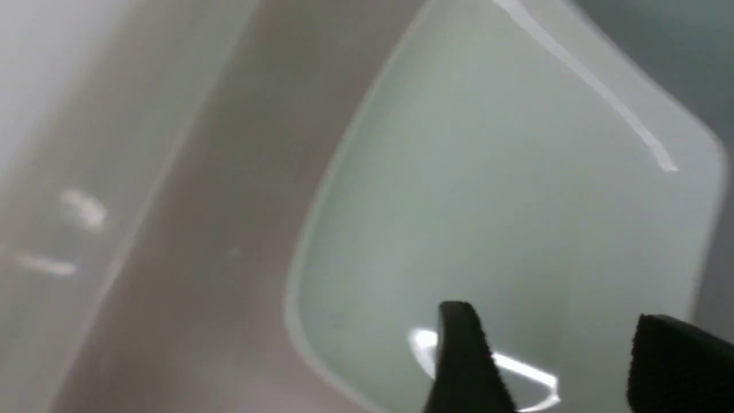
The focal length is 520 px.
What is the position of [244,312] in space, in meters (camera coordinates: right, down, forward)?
(-0.053, 0.042, 0.219)

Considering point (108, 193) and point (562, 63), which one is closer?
point (108, 193)

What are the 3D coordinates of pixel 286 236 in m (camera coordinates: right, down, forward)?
(-0.037, 0.010, 0.228)

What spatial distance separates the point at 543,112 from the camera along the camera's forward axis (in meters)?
0.296

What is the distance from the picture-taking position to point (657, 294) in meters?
0.317

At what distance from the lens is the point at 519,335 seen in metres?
0.274

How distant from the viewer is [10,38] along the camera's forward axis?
0.656 ft

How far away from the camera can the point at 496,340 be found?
268mm

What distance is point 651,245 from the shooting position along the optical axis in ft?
1.050

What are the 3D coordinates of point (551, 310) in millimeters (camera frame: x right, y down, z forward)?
(100, 53, 285)

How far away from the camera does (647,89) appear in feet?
1.077

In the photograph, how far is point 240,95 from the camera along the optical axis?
0.751 feet

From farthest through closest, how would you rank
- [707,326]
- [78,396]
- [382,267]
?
[707,326]
[382,267]
[78,396]

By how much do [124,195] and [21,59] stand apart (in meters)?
0.065

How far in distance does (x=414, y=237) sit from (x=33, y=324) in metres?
0.161

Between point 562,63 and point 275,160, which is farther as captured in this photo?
point 562,63

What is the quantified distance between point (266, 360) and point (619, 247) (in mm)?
216

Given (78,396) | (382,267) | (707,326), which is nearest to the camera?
(78,396)

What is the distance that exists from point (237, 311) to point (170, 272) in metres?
0.032

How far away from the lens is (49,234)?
0.638 feet

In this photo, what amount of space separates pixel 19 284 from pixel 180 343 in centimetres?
6.1

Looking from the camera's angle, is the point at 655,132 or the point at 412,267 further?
the point at 655,132

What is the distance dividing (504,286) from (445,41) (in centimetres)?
13.2
